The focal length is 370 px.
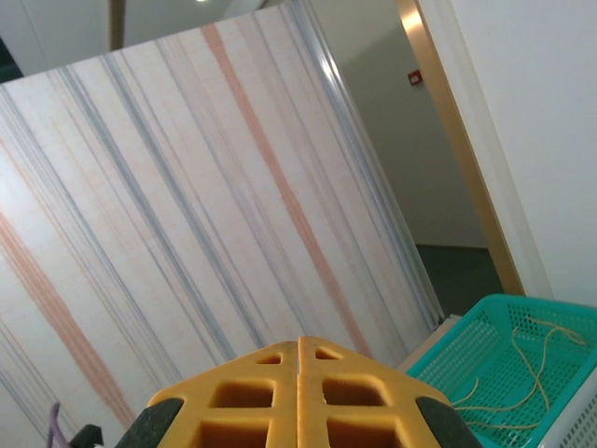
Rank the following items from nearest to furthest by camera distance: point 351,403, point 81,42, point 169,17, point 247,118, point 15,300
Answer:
point 351,403, point 15,300, point 247,118, point 81,42, point 169,17

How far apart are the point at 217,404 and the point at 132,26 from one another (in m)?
3.575

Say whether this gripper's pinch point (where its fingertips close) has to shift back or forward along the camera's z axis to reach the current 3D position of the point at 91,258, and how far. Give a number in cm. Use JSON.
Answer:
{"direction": "forward", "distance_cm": 60.3}

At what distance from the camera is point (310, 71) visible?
91.1 cm

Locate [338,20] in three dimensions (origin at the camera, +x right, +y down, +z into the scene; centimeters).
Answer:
(32.9, -158.4, 286.9)

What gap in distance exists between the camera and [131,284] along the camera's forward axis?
28.64 inches

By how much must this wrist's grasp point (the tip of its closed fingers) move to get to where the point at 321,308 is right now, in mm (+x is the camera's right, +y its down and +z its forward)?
(62, 183, 828)

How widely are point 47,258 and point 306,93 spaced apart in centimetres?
66.0

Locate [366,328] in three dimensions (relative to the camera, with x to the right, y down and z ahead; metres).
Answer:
(0.187, 0.284, 0.981)

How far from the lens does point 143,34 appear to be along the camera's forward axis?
3151 millimetres

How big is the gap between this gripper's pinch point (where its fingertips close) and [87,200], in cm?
72.3

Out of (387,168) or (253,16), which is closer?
(253,16)

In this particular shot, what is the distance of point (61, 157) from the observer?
0.673 metres

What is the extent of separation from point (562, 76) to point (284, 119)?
545 millimetres

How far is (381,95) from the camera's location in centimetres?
289.8

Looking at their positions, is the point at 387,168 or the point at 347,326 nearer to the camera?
the point at 347,326

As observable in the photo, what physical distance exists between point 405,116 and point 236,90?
226.6cm

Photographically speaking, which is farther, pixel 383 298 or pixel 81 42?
pixel 81 42

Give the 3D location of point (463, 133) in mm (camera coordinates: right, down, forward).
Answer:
(363, -193, 795)

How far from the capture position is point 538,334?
0.777m

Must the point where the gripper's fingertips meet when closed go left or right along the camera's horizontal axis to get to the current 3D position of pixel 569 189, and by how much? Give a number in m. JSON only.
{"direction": "right", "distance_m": 0.508}

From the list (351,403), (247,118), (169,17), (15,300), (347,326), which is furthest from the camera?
(169,17)

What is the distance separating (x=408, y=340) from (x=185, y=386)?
1.079 metres

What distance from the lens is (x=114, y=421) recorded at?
28.05 inches

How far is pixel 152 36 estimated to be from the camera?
3264 millimetres

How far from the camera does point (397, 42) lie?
253.4 centimetres

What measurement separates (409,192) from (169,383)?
2.807m
